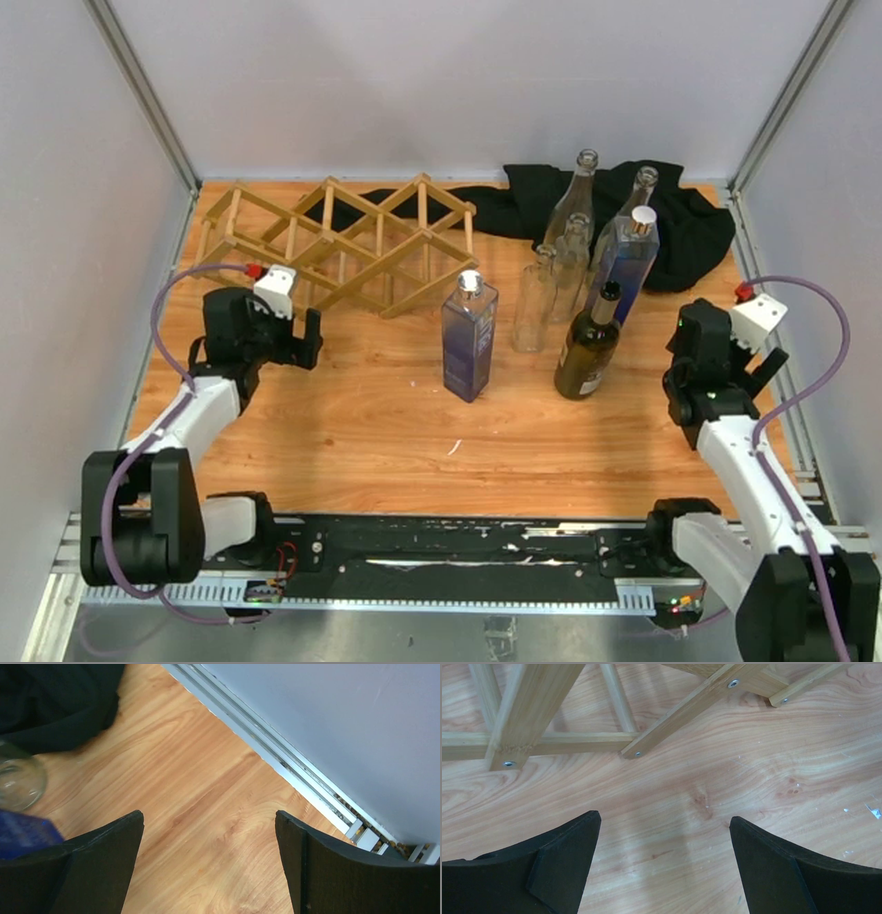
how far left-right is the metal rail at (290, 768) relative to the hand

11.6 centimetres to the right, approximately.

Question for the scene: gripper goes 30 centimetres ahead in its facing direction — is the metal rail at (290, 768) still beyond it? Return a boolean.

false

